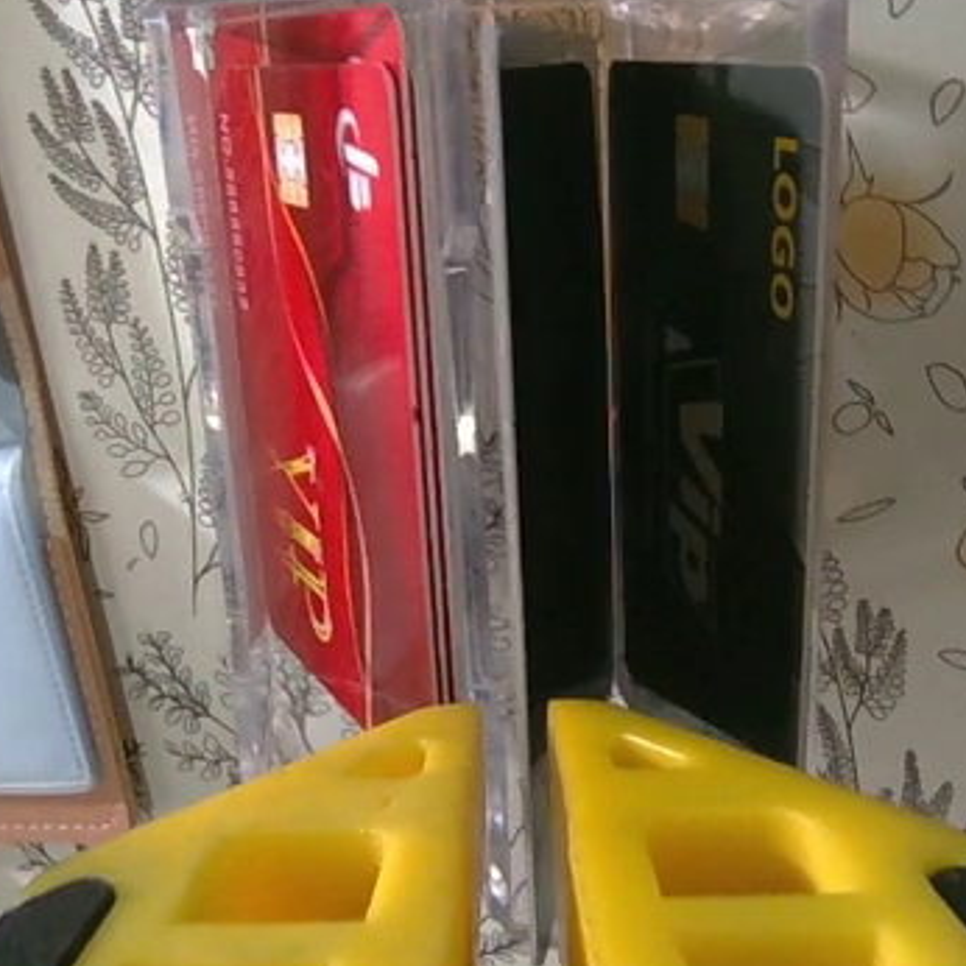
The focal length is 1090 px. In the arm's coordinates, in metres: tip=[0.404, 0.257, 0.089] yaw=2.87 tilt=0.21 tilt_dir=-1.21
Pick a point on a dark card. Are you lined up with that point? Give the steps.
Dark card: at (713, 140)
Where the gripper would land: (541, 615)
Gap right in the image ≈ 0.016 m
Gap up in the image ≈ 0.049 m
Image right, in the arm's axes = (cos(yaw), sin(yaw)) = (cos(2.87), sin(2.87)) = (-0.963, 0.268)
Image up, in the arm's axes = (-sin(yaw), cos(yaw)) = (-0.268, -0.963)
Move = gap right × image right + gap up × image up = 0.016 × (-0.963, 0.268) + 0.049 × (-0.268, -0.963) = (-0.029, -0.043) m
Target = tip + move = (0.404, 0.257) + (-0.029, -0.043) = (0.375, 0.214) m
Length of the move = √((-0.029)² + (-0.043)²) = 0.052 m
Lined up (within 0.02 m)? 0.052 ≥ 0.02, so no
